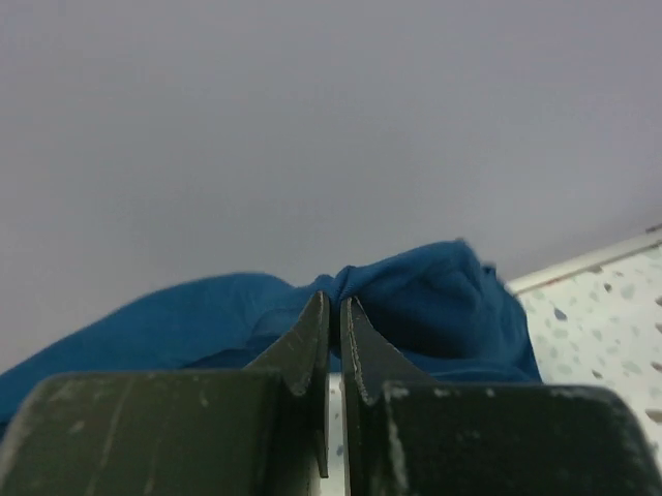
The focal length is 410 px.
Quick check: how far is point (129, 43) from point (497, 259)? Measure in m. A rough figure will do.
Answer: approximately 0.52 m
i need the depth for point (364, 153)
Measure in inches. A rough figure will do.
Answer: approximately 17 in
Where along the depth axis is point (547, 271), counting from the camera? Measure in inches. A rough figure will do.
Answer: approximately 24 in
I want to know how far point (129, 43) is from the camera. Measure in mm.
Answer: approximately 332 mm
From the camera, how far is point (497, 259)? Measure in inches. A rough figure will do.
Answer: approximately 24 in
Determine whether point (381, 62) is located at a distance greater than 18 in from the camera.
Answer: no
